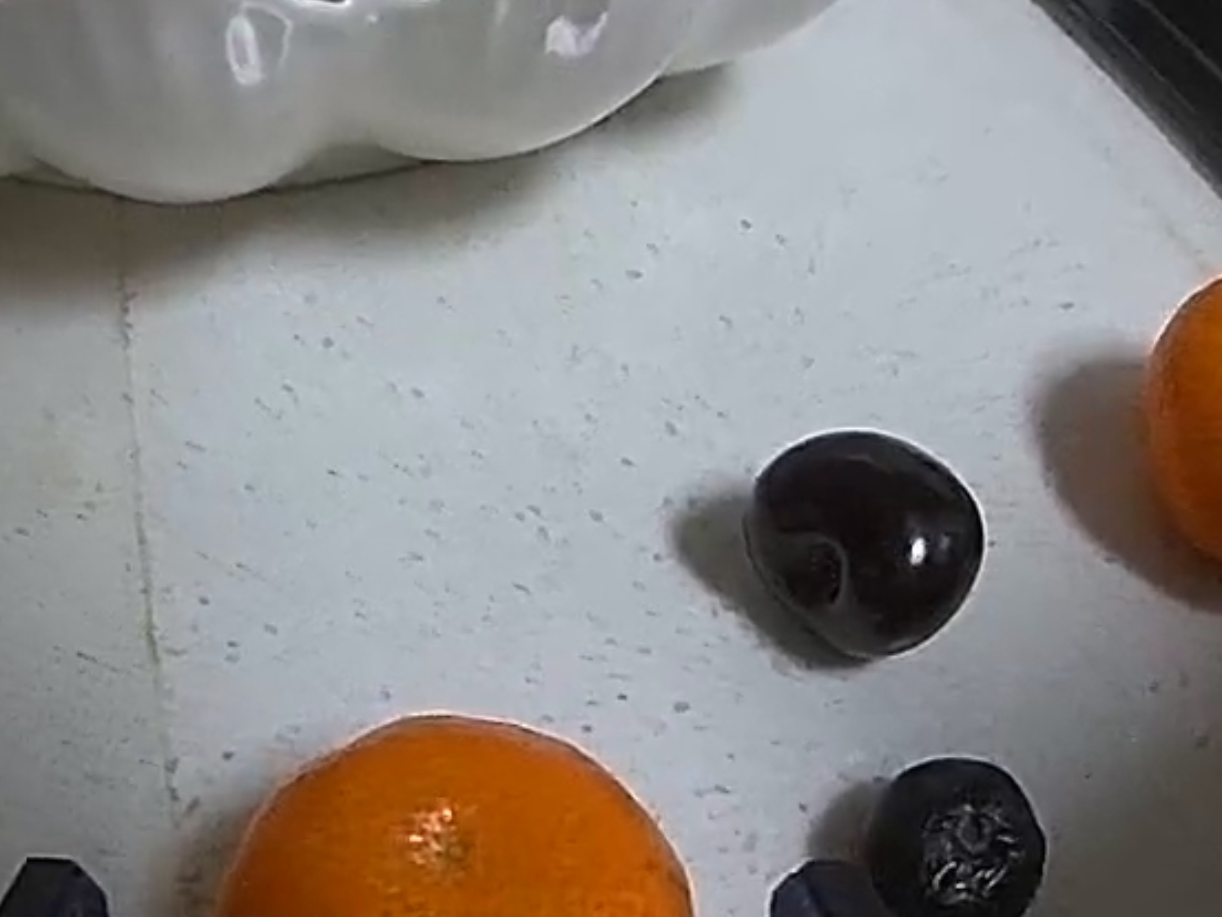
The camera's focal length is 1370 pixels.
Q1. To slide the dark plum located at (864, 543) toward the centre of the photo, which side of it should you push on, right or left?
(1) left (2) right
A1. (2)

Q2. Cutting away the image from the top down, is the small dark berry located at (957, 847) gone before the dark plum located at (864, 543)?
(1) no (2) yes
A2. (1)

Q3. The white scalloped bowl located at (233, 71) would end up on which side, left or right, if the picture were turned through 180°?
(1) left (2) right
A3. (2)

